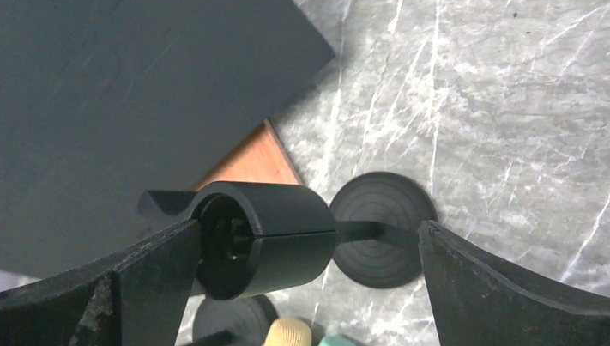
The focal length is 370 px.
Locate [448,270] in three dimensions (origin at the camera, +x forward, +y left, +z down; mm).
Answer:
(110, -43, 29)

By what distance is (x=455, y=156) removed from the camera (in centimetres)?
33.8

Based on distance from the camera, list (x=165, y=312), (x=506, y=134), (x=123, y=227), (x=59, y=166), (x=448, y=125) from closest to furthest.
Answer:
(x=165, y=312), (x=506, y=134), (x=448, y=125), (x=59, y=166), (x=123, y=227)

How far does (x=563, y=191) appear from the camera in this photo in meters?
0.295

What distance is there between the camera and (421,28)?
0.371m

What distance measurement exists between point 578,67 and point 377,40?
184 mm

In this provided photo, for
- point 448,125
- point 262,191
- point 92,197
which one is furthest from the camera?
point 92,197

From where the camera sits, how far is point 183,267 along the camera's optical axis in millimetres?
133

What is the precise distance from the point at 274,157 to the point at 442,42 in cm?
20.7

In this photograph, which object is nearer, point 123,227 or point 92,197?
point 92,197

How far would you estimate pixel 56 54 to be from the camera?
303 mm

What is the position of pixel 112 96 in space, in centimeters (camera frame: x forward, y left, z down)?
(33.8, 17.0, -6.8)

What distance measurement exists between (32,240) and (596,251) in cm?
54.5

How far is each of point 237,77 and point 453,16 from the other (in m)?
0.218

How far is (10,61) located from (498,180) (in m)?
0.408

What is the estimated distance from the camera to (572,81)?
0.304m

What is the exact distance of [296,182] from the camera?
1.288ft

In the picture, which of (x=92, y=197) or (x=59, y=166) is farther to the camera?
(x=92, y=197)

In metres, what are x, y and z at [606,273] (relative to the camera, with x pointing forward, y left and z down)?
(0.273, -0.234, 0.078)

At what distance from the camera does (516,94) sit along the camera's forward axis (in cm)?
32.2

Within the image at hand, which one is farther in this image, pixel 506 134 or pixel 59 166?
pixel 59 166

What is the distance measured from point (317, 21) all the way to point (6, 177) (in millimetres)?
351

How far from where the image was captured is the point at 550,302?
0.065 metres
